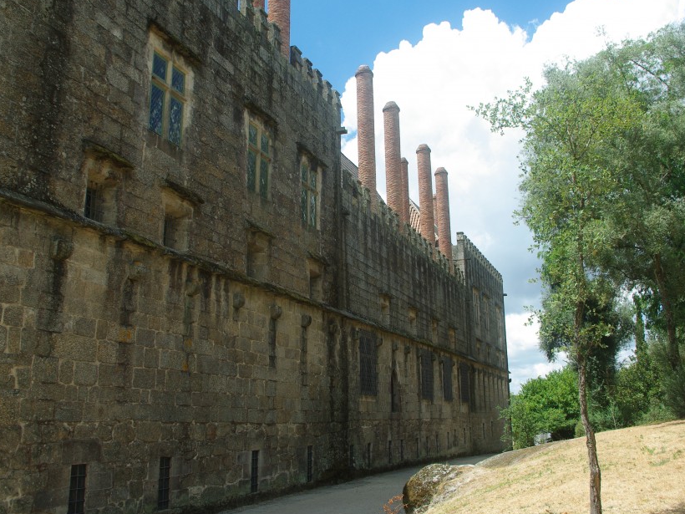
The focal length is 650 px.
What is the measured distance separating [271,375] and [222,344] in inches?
86.1

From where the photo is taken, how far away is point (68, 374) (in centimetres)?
929

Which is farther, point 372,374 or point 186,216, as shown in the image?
point 372,374

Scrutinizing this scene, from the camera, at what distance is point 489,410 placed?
38.2 metres

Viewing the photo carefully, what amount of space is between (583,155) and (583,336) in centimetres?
275

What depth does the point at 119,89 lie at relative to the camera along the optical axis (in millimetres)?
10976

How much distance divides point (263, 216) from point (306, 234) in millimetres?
2555

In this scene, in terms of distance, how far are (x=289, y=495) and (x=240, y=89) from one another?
30.8 ft

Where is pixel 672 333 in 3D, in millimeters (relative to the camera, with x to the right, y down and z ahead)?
(9760, 2245, 19419)

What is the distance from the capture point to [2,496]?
8118 mm

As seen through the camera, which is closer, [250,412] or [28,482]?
[28,482]

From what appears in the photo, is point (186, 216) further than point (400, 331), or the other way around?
point (400, 331)

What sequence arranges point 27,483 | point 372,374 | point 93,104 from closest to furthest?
point 27,483, point 93,104, point 372,374

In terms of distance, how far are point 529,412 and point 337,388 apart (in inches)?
846

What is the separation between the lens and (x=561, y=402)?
126 feet

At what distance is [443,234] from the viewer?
35.6 metres

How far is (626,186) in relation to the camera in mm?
18616

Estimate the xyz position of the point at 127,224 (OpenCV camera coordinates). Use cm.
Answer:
(-358, -54, 1087)

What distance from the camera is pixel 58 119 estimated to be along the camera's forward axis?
380 inches

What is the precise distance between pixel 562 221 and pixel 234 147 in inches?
290

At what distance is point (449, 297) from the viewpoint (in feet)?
106

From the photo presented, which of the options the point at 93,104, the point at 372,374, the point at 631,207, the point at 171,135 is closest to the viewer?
the point at 93,104

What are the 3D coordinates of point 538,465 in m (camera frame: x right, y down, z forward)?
(3.90, 4.16, 13.12)
